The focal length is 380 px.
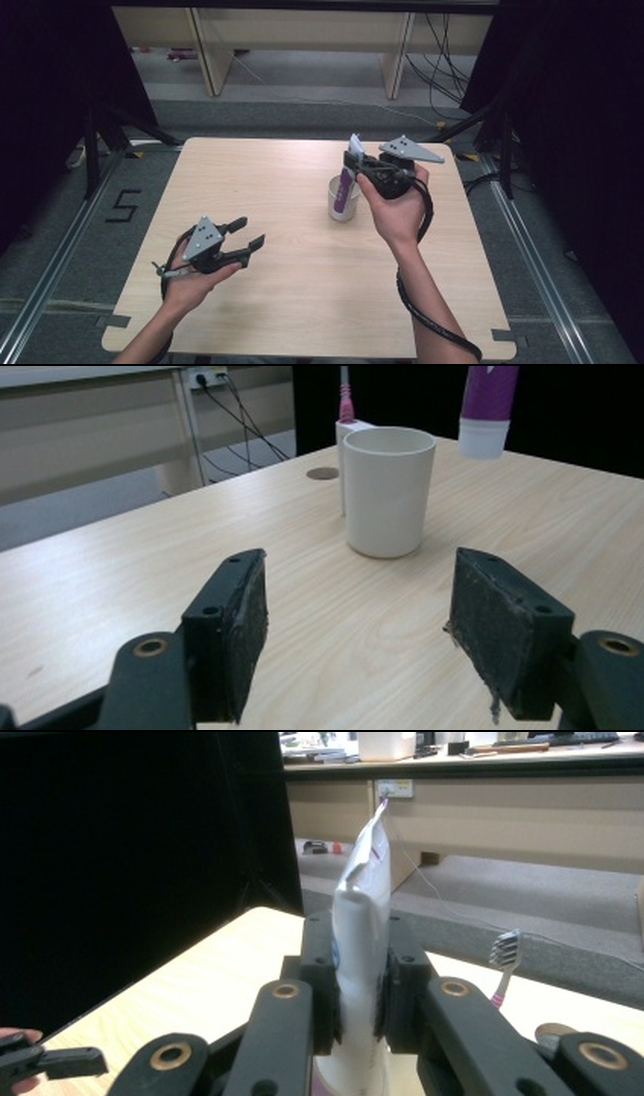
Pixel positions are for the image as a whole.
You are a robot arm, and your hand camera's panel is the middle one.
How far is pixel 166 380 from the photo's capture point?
141.7 cm

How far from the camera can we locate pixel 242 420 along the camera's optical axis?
1680 mm

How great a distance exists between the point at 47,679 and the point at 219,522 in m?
0.21

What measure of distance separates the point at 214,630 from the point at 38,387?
4.864 ft

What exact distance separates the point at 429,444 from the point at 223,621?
0.28 metres

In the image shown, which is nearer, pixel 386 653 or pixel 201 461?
pixel 386 653

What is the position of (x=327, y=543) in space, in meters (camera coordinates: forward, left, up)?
(0.356, -0.006, 0.005)

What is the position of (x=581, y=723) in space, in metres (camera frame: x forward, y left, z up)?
(0.063, -0.045, -0.030)

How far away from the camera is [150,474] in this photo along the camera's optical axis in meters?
2.32

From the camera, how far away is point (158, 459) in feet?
4.99

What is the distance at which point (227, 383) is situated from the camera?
1.54 meters

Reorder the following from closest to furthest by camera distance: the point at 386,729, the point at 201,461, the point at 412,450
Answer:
the point at 386,729, the point at 412,450, the point at 201,461

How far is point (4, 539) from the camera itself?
169.3 centimetres

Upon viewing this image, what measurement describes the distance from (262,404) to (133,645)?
5.946 feet

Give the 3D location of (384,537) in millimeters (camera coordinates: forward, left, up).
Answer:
(315, -53, 9)

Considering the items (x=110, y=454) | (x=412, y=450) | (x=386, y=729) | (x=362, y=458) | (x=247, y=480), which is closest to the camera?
(x=386, y=729)

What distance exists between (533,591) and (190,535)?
354mm

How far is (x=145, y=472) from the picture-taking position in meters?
2.36

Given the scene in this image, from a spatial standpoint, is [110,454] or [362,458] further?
[110,454]

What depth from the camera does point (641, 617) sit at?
251 mm

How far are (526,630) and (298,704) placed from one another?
166mm

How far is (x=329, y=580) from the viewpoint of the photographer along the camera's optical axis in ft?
1.01
